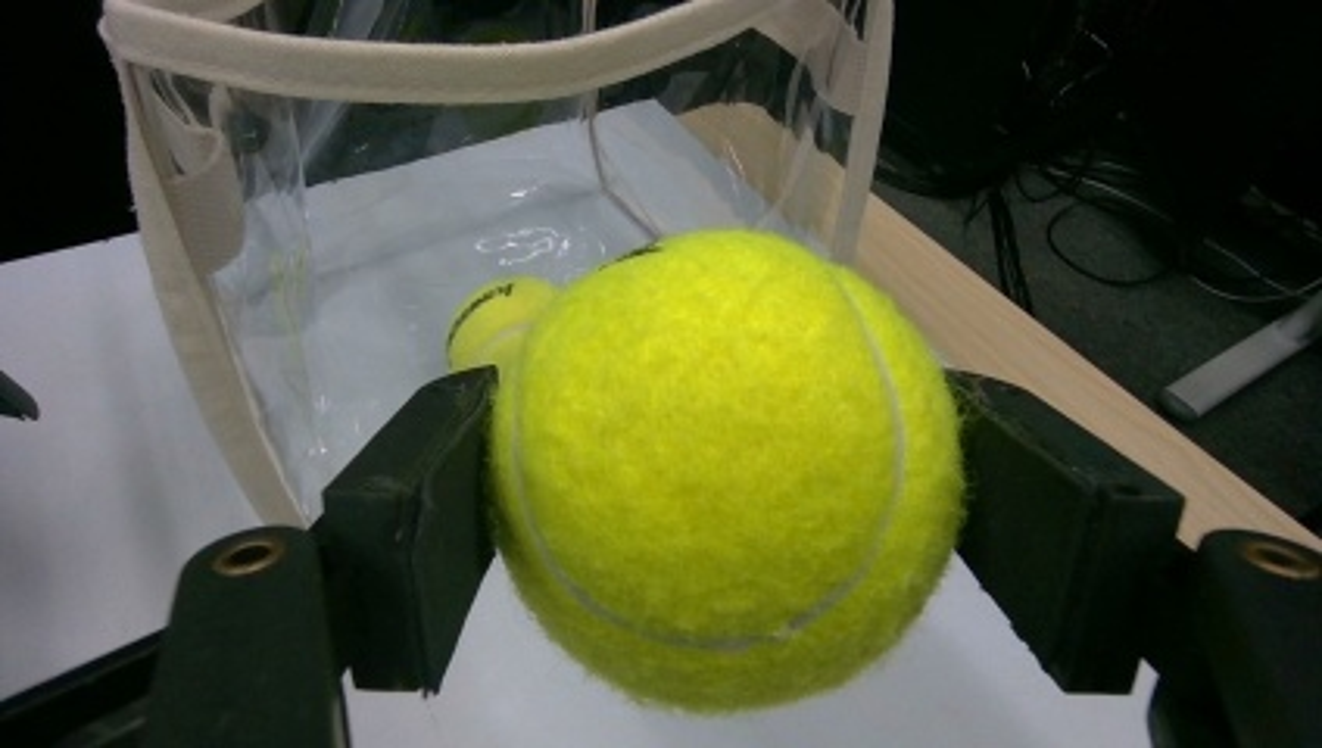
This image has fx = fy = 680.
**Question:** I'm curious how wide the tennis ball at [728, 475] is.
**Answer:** Something like 4.9 cm.

